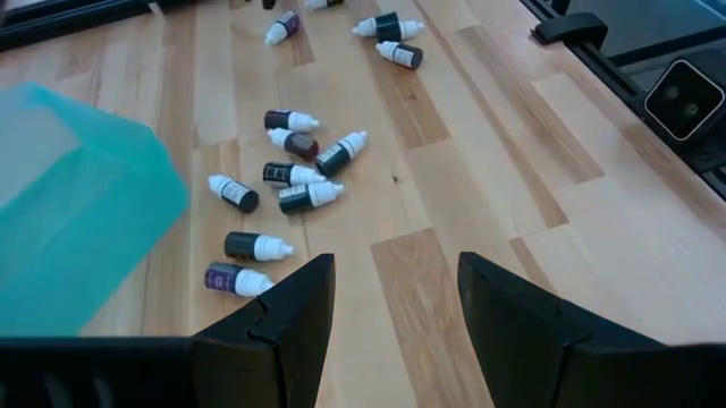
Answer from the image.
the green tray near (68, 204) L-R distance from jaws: left: 272 mm
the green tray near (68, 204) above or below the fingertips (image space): above
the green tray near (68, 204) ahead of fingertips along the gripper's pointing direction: 203 mm
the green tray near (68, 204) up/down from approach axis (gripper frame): down: 51 mm
